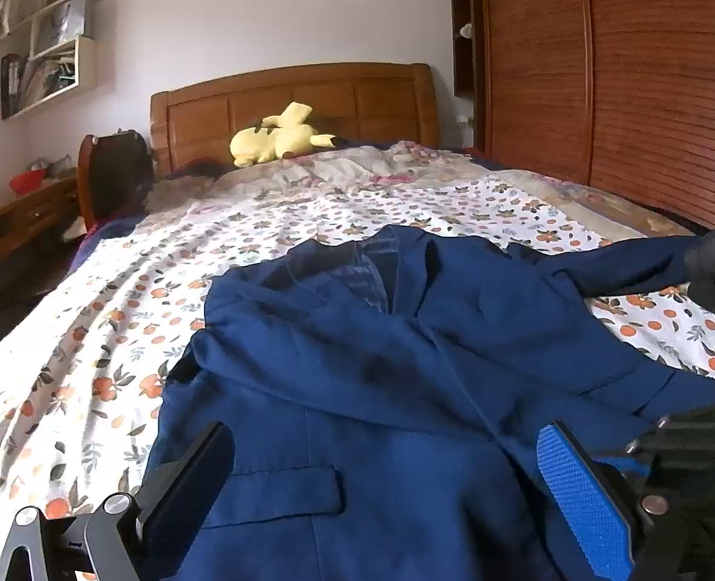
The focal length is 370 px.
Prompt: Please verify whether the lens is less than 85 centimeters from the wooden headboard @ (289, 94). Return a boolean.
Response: False

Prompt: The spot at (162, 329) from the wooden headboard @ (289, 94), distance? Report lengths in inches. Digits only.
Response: 63.2

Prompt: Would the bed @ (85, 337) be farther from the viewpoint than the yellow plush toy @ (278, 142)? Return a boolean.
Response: False

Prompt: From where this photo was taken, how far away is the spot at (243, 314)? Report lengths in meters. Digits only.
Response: 0.399

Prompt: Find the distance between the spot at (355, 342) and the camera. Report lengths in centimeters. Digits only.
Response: 38.1

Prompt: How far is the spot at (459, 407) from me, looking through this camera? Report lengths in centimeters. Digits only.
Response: 27.2

